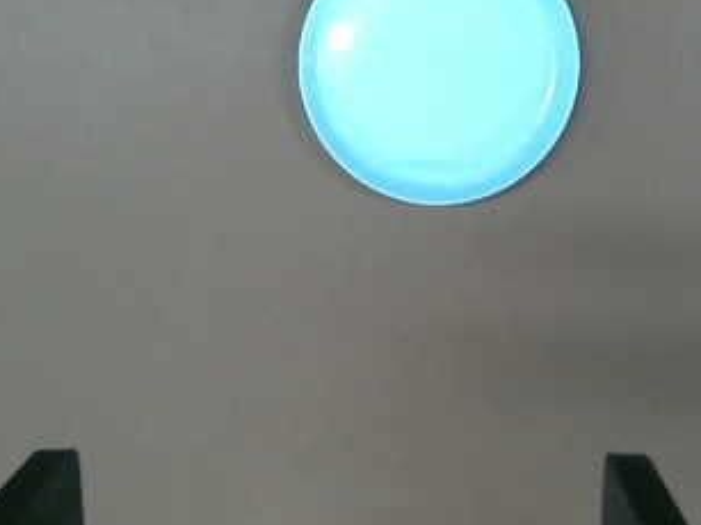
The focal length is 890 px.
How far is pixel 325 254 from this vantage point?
2.030 ft

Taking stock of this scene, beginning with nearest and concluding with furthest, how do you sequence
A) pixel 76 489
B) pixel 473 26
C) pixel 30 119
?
1. pixel 76 489
2. pixel 473 26
3. pixel 30 119

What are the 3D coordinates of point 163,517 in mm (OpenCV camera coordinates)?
(-132, 179, 659)

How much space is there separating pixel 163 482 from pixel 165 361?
0.288 feet

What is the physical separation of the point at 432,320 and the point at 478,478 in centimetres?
11.8

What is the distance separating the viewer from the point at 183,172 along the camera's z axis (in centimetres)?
61.6

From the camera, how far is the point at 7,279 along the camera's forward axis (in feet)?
2.09

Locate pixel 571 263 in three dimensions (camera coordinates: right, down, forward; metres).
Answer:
(0.153, 0.000, 0.608)

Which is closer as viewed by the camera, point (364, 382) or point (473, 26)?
point (473, 26)

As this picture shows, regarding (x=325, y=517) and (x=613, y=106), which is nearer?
(x=613, y=106)

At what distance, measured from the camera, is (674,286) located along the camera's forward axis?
60.6 centimetres

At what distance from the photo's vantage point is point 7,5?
0.60 metres

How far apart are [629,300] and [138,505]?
0.38 metres

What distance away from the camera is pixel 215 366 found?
0.64 metres

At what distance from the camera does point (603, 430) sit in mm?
627

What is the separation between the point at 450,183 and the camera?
0.59 meters

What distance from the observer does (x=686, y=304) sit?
60.8 centimetres

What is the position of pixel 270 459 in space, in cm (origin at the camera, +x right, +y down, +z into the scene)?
(-5.5, 13.8, 64.7)

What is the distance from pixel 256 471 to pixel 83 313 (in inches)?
6.50

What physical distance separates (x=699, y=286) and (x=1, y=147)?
0.49m

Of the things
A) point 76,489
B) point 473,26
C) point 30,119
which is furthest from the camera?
point 30,119

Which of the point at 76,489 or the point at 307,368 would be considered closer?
the point at 76,489

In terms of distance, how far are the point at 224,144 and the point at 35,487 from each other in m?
0.48
